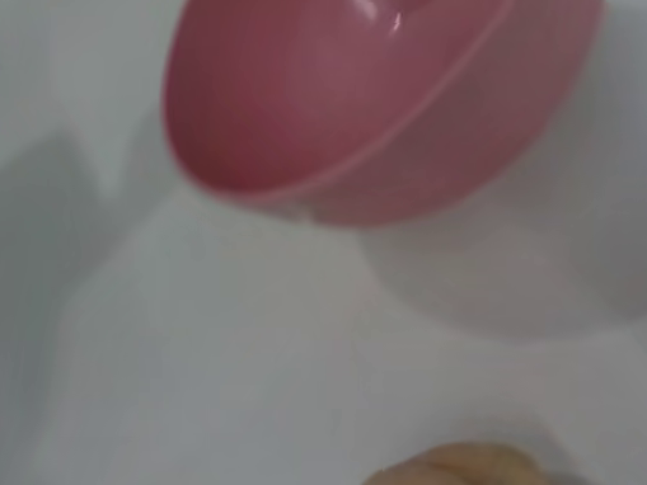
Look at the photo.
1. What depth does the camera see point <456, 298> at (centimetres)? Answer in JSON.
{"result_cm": 27.5}
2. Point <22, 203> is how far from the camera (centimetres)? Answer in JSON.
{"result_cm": 40.7}
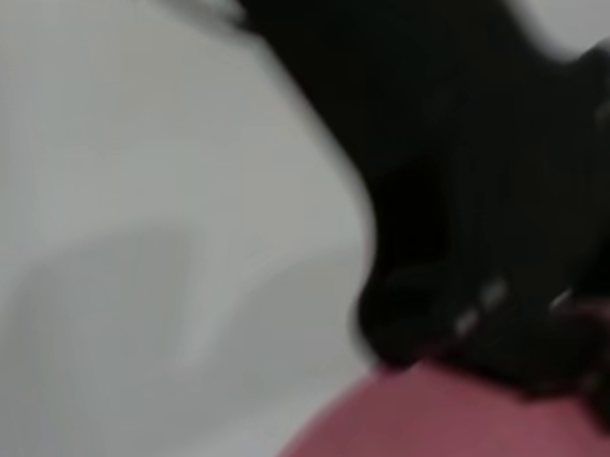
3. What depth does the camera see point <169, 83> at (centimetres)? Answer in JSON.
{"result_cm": 56.5}
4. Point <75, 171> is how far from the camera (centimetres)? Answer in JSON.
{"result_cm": 54.1}
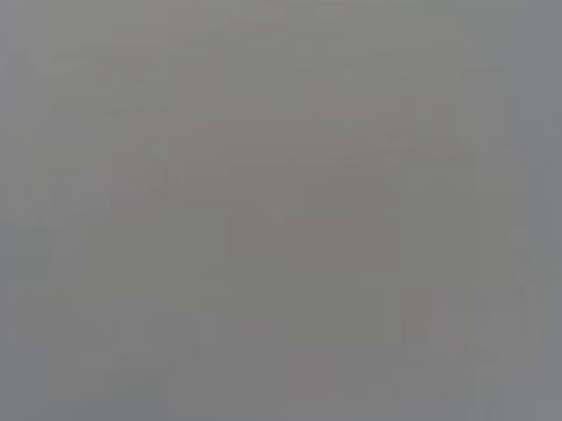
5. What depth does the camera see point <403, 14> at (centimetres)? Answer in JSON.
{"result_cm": 32.3}
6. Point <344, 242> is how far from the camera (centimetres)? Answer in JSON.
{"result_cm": 33.3}
